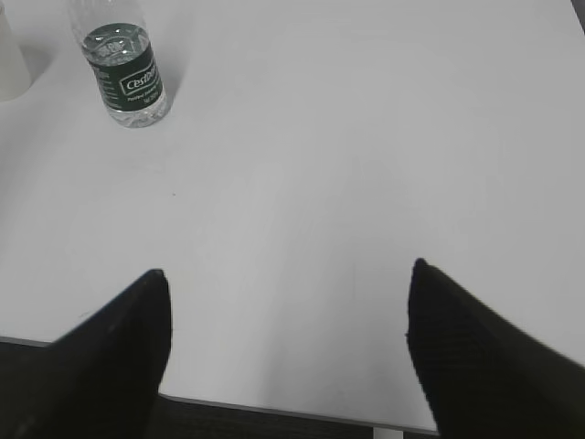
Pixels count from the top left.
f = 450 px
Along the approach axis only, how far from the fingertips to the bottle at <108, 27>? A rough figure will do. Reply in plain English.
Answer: The along-axis distance from the fingertips to the bottle at <108, 27> works out to 12in.
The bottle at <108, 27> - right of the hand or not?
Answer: no
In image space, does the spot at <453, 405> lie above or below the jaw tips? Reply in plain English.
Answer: The spot at <453, 405> appears below the jaw tips in the picture.
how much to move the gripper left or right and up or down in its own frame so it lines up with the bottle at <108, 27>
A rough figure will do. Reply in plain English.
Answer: The sideways and vertical offset from the gripper's axis to the bottle at <108, 27> is 6in left and 2in up.
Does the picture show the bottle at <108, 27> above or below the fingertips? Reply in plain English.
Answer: The bottle at <108, 27> appears above the fingertips in the picture.
